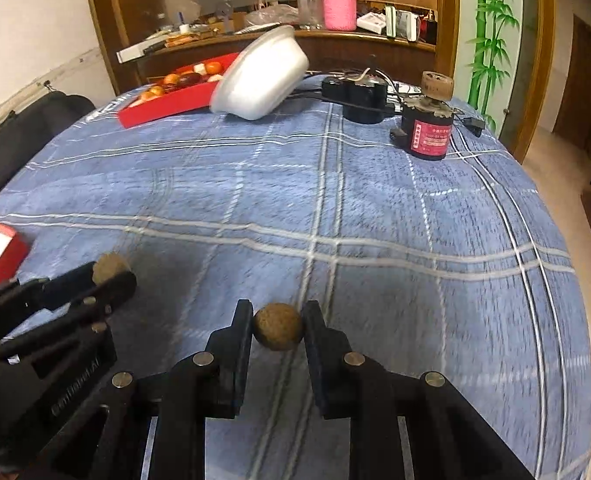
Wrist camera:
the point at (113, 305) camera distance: 12.4 centimeters
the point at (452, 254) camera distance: 16.4 centimeters
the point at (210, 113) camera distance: 35.0 centimeters
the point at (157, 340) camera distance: 13.4 centimeters
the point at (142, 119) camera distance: 35.2 centimeters
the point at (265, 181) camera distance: 21.9 centimeters
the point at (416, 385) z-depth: 6.6 centimeters
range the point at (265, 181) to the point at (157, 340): 14.9 centimeters
